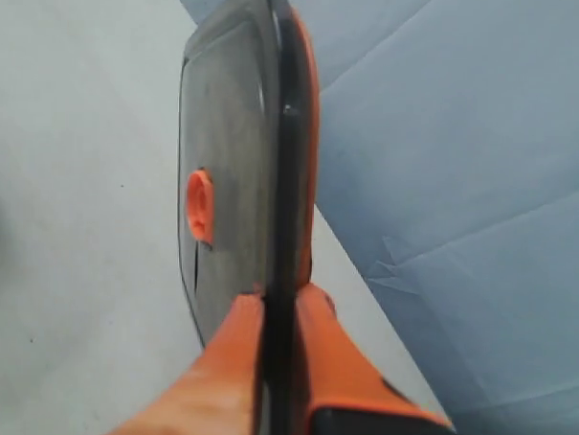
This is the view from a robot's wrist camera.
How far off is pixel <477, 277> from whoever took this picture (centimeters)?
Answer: 55.9
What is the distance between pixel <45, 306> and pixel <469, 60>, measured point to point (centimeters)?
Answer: 42.9
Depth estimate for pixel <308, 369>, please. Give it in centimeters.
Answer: 8.6
